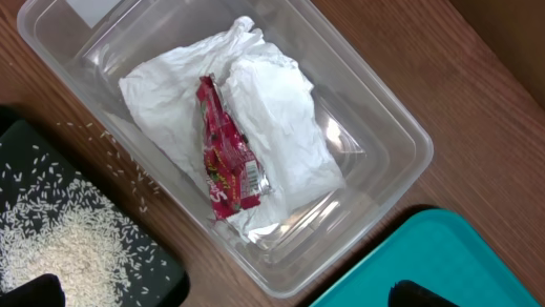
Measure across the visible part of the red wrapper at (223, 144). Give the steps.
Real size ≈ 13.1 cm
Opposite edges: (201, 78), (245, 210)
Apparent size = sqrt((245 - 201)^2 + (210 - 78)^2) = 139 px
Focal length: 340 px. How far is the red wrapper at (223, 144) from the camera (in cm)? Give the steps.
Distance = focal length * real size / apparent size = 340 * 13.1 / 139 = 32.0 cm
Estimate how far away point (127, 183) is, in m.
0.370
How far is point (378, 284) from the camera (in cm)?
38.1
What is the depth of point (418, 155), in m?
0.283
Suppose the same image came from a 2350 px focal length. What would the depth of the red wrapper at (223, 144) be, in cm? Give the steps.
Distance = focal length * real size / apparent size = 2350 * 13.1 / 139 = 221.5 cm
